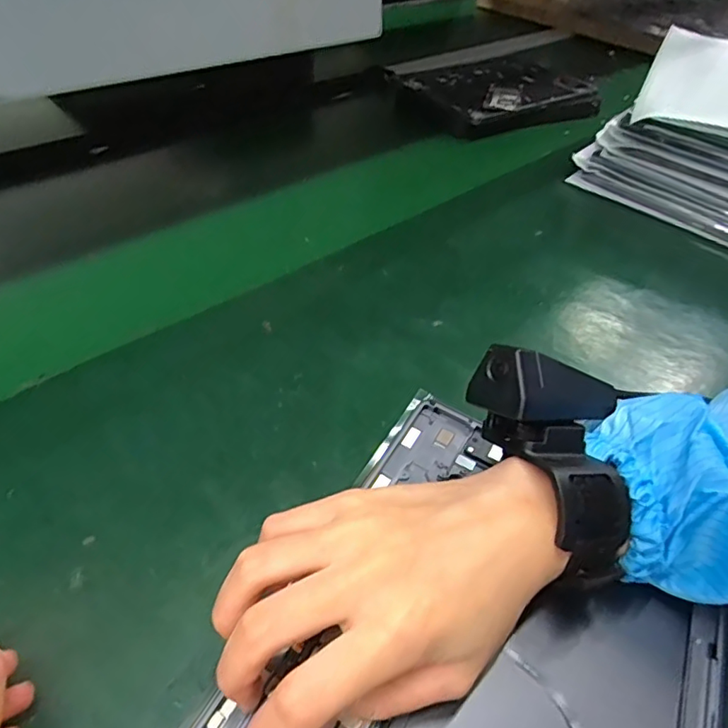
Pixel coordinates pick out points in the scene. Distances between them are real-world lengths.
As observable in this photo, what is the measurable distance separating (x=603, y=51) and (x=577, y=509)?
3.629 ft

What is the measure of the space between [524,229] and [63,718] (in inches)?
18.68

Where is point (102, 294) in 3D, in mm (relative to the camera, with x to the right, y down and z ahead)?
(-194, -51, 404)

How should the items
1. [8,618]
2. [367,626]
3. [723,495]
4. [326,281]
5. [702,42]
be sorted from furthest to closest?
1. [702,42]
2. [326,281]
3. [8,618]
4. [723,495]
5. [367,626]

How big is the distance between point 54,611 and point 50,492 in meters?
0.064

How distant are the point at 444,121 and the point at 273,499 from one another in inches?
23.69

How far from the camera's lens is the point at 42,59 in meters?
0.622

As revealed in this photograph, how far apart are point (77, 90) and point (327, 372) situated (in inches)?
21.60

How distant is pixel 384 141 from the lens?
798mm

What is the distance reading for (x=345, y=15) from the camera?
0.660 meters

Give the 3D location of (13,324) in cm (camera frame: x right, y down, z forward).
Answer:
(-24.0, -2.7, 37.5)

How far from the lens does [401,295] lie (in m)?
0.415

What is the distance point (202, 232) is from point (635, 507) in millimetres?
411

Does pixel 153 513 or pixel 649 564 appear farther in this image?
pixel 153 513

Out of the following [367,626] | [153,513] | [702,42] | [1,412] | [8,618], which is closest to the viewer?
[367,626]

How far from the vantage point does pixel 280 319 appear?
1.272 ft

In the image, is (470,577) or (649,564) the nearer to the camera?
(470,577)

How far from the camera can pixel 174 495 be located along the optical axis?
0.289m

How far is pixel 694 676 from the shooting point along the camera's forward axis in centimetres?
22.4

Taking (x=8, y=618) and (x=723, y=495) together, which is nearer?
(x=723, y=495)

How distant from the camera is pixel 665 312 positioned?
1.420 ft

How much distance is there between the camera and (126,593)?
0.827 feet

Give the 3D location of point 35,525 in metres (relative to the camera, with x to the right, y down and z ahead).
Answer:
(-0.162, 0.080, 0.269)
